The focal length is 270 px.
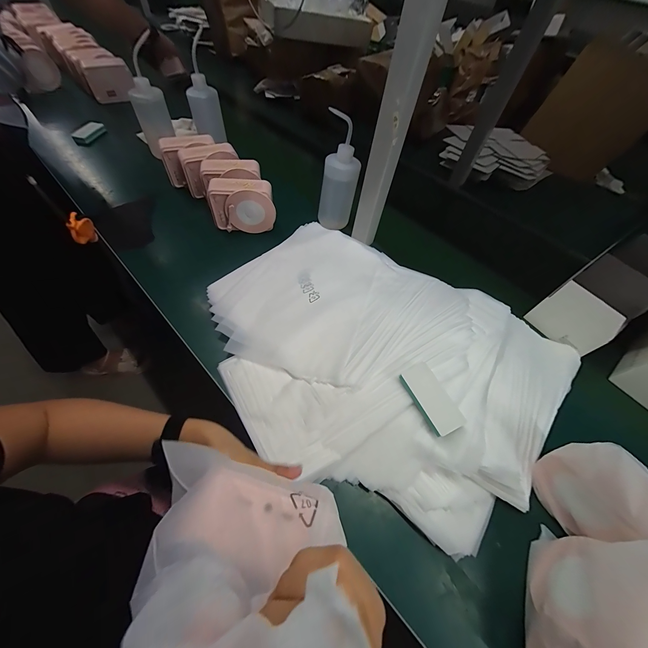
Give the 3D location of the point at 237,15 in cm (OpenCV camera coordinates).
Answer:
(-34.8, -123.4, 109.4)

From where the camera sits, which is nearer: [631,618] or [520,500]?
[631,618]

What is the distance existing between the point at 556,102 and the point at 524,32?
37.33 inches

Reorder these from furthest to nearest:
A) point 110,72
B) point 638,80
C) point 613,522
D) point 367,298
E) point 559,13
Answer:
point 559,13, point 638,80, point 110,72, point 367,298, point 613,522

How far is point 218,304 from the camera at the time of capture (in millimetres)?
493

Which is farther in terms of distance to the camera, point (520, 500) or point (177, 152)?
point (177, 152)

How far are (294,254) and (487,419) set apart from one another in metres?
0.450

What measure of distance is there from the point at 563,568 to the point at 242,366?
1.522ft

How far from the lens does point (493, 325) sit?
0.457 metres

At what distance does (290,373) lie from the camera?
42.1 cm

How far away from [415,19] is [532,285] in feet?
2.480

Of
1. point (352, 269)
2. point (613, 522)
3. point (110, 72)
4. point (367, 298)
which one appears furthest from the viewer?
point (110, 72)

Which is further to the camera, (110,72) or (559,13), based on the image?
(559,13)

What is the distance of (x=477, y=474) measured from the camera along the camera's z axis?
347 mm

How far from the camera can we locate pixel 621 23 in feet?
3.798

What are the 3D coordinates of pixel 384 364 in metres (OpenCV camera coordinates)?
(0.090, 0.061, 0.405)

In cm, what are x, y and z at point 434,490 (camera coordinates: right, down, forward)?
(14.0, 20.9, 34.4)

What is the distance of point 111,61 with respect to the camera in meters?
0.805

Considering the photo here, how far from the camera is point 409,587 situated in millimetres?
320

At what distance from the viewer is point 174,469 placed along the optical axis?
228 mm

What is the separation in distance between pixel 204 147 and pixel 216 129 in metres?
0.310

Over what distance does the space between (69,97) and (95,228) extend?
0.638 meters

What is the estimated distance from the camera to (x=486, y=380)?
0.396 metres
